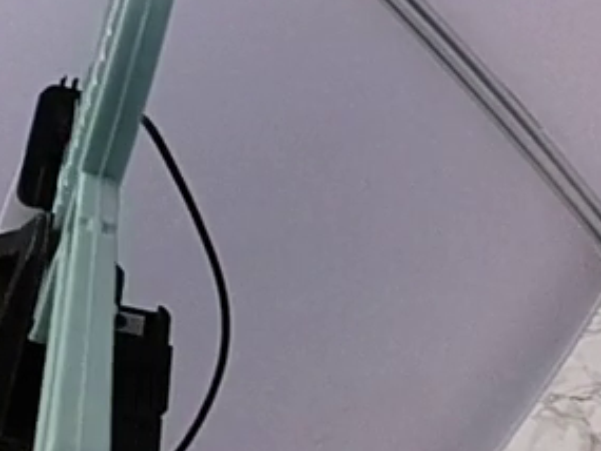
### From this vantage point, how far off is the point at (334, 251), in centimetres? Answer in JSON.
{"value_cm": 80.6}

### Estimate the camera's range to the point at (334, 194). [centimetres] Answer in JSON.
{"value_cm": 81.1}

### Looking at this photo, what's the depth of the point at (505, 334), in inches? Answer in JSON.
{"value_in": 34.5}

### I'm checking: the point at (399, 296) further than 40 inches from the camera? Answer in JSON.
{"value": false}

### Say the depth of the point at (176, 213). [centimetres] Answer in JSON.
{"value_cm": 74.4}

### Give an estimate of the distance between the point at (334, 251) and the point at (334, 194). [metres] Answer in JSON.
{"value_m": 0.063}

